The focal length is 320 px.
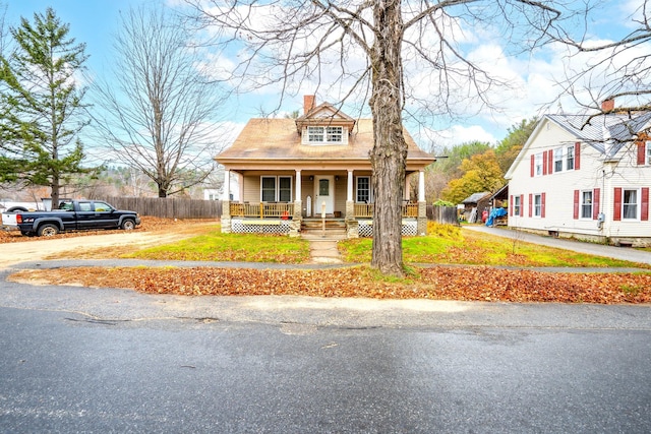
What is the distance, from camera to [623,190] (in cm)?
1638

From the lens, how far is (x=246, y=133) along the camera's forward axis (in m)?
19.3

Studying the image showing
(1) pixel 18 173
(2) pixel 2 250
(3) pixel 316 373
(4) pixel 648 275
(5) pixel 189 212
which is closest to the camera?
(3) pixel 316 373

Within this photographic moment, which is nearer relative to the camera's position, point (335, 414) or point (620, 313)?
point (335, 414)

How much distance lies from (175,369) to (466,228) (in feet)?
85.0

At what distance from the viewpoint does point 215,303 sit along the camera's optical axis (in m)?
5.41

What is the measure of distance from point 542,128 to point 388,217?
2145cm

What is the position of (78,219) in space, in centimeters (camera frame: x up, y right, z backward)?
(-10, -1240, -1620)

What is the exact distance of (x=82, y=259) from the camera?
9492mm

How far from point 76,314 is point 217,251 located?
22.3 feet

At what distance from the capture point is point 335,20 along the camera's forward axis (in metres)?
6.66

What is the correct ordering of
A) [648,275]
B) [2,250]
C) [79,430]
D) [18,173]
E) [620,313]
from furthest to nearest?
[18,173] > [2,250] > [648,275] > [620,313] > [79,430]

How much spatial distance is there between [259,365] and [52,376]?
186cm

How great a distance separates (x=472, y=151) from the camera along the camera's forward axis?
61.8 meters

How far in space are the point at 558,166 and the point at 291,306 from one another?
855 inches

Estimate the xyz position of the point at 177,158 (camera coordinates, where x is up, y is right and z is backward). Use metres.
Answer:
(4.51, -11.31, -24.64)

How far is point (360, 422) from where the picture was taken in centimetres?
238

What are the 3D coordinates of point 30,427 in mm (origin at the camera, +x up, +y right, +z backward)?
(-1482, -2080, -2270)

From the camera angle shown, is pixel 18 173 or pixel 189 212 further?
pixel 189 212

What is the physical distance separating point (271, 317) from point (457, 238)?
13.1 m

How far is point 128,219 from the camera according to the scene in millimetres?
18703

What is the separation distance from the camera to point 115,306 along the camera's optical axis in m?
5.13

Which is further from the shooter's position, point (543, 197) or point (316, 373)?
point (543, 197)
